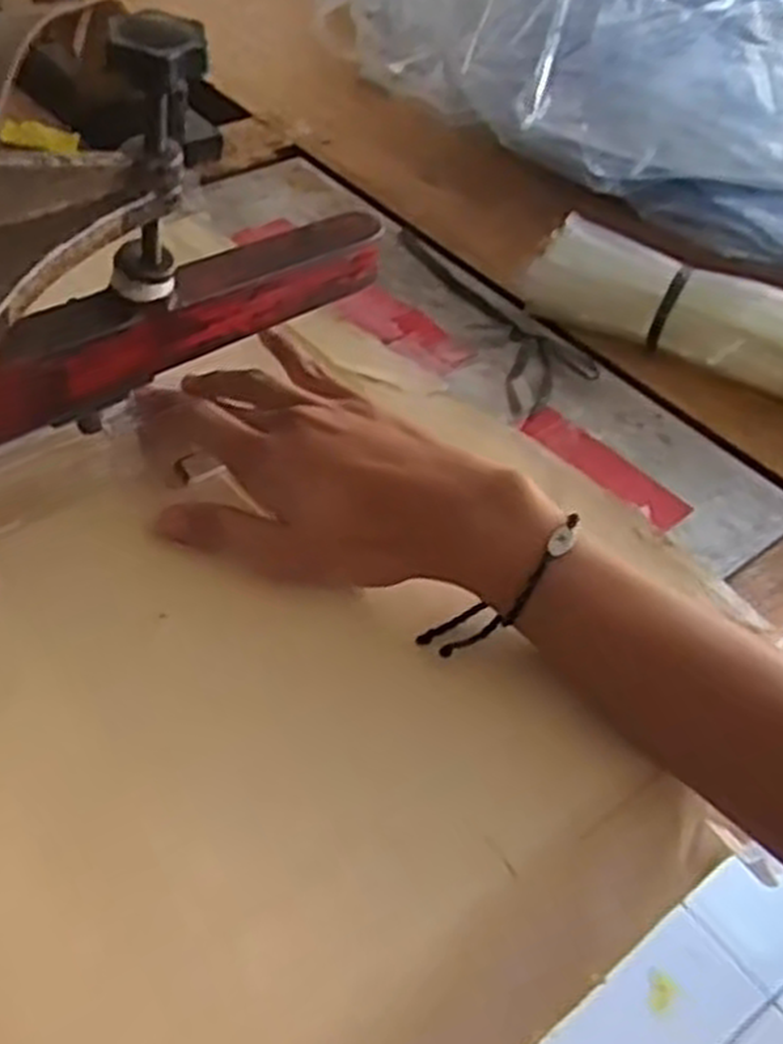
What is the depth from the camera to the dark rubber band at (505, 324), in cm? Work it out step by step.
Opposite edges: (397, 235), (597, 378)
True span across the line of sight ≈ 14.0 cm
Apparent span = √((597 - 397)² + (378 - 235)²) = 246 px
Focal length ≈ 980 px
Distance = focal length · true span / apparent span = 980 · 14.0 / 246 = 55.8 cm
